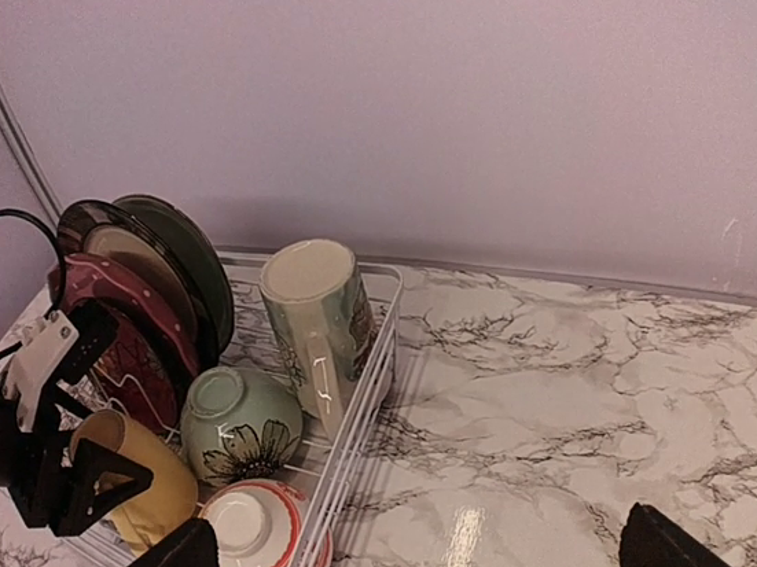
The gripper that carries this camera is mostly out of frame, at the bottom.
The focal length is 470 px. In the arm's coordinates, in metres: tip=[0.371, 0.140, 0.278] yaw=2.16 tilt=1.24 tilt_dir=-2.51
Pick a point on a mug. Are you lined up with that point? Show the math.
Mug: at (311, 286)
Going straight down, the gripper lands: below the image
Error right in the image ≈ -0.083 m
Error up in the image ≈ 0.213 m
Image right, in the arm's axes = (cos(yaw), sin(yaw)) = (cos(2.16), sin(2.16)) = (-0.556, 0.831)
Image up, in the arm's axes = (-sin(yaw), cos(yaw)) = (-0.831, -0.556)
Move = error right × image right + error up × image up = -0.083 × (-0.556, 0.831) + 0.213 × (-0.831, -0.556) = (-0.131, -0.187) m
New position = tip + move = (0.371, 0.140) + (-0.131, -0.187) = (0.240, -0.047) m
Distance to move = √((-0.131)² + (-0.187)²) = 0.228 m
Lined up (within 0.02 m)? 0.228 ≥ 0.02, so no
